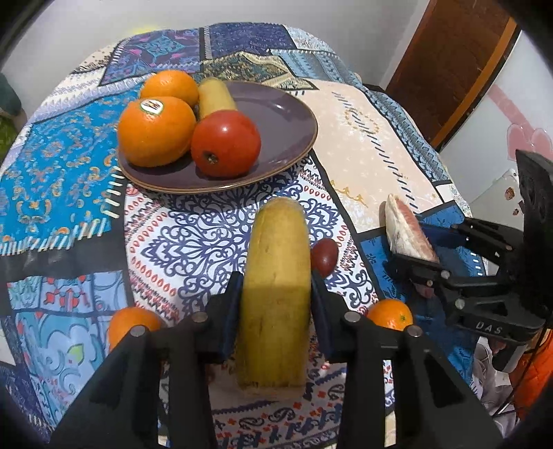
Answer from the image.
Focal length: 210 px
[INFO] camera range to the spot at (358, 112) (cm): 25.8
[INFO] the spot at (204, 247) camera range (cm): 13.6
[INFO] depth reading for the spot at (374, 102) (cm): 28.9
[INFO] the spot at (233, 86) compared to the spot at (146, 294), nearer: spot at (146, 294)
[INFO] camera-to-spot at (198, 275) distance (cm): 12.5
